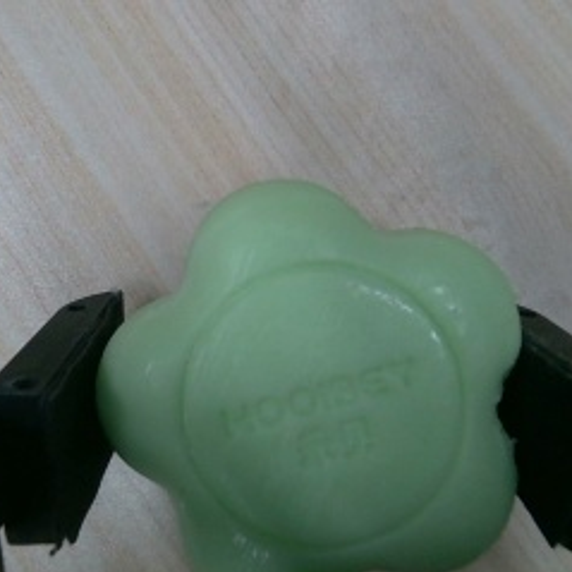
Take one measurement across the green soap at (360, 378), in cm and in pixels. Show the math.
Physical span ≈ 5.7 cm
Opposite edges: (99, 378), (501, 378)
Apparent span = 501 - 99 = 402 px
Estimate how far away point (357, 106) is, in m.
0.107
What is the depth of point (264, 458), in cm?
6.8
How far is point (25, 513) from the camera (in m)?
0.069
